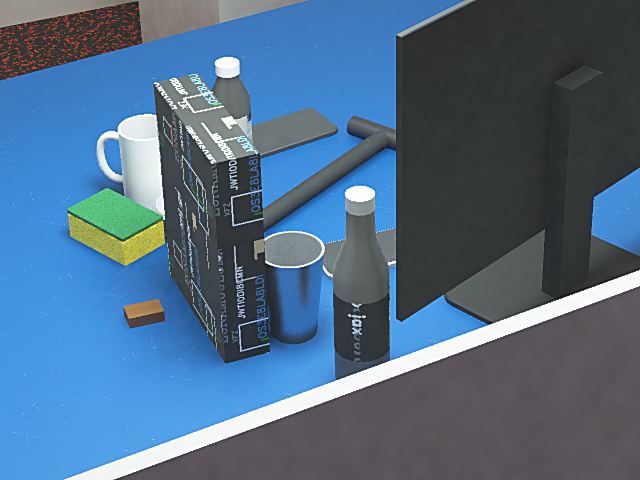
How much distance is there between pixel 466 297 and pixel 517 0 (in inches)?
15.47

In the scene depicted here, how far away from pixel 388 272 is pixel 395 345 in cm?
15.2

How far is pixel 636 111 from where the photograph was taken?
2017mm

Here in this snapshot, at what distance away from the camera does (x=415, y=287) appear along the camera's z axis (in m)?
1.816

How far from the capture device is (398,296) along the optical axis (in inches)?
71.15

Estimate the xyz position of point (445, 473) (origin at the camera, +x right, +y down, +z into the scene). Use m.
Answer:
(0.115, 0.214, 1.597)

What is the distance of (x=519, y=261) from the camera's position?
2061mm

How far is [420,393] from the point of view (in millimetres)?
1529

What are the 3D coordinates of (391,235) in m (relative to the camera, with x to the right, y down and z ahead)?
(0.087, -0.005, 2.118)

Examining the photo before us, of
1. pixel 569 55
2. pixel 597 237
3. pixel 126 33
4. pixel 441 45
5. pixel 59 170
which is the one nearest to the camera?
pixel 441 45

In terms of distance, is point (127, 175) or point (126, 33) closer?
point (127, 175)

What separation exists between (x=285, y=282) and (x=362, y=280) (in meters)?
0.126

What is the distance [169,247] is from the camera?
2.044 meters

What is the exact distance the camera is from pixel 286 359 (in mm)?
1927

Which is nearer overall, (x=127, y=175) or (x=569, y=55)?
(x=569, y=55)

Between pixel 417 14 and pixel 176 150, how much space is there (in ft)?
2.759

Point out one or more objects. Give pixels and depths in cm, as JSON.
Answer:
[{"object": "mug", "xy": [136, 159], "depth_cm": 214.7}, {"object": "cup", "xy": [293, 284], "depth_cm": 189.6}]

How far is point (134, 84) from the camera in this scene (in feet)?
8.145
